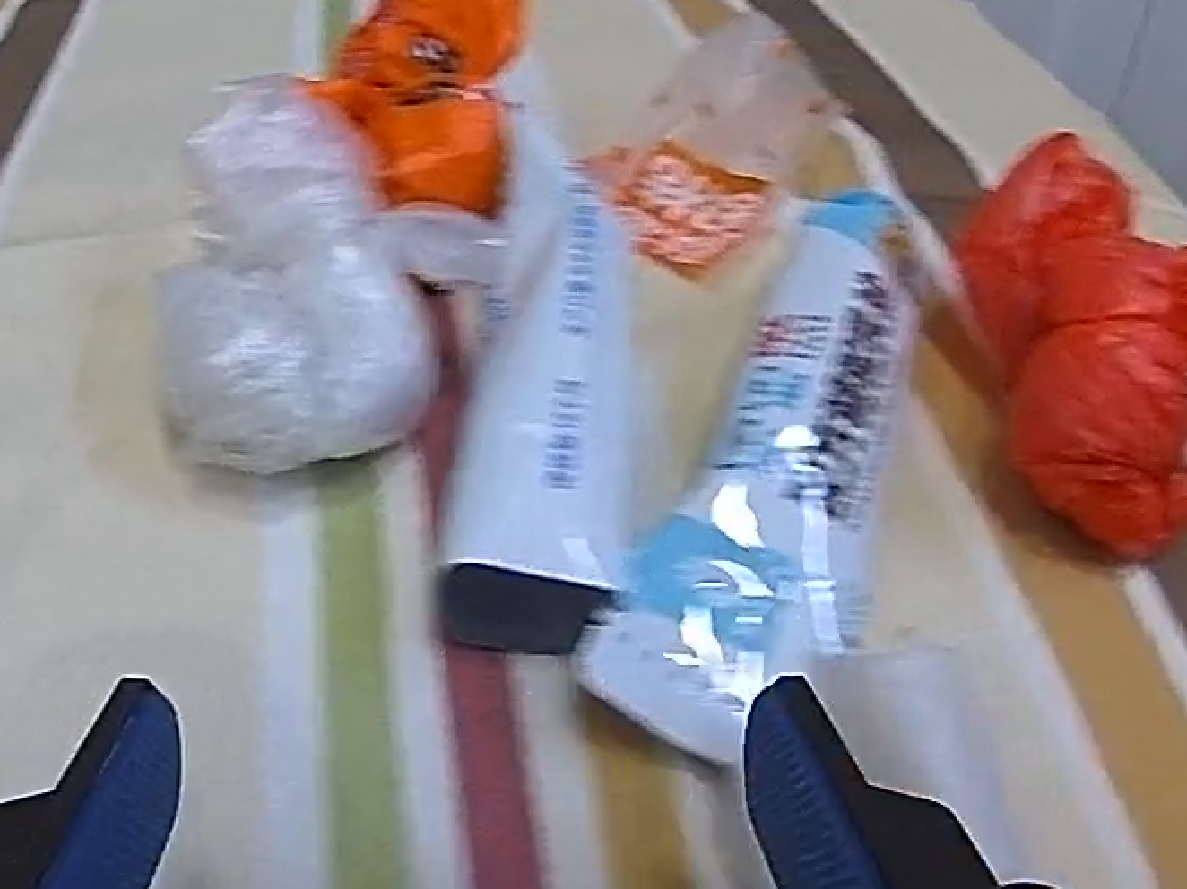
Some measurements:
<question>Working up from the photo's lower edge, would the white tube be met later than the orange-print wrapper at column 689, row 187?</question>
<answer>No</answer>
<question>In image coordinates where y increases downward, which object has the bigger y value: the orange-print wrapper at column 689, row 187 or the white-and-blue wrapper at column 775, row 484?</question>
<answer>The white-and-blue wrapper</answer>
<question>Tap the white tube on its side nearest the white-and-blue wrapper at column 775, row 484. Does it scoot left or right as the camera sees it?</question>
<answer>Left</answer>
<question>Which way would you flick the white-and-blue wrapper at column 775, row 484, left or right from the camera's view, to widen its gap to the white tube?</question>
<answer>Right</answer>
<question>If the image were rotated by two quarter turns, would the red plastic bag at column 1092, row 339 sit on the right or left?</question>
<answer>Left</answer>
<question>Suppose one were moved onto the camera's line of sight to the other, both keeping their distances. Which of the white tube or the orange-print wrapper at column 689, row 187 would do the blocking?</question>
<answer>The white tube</answer>
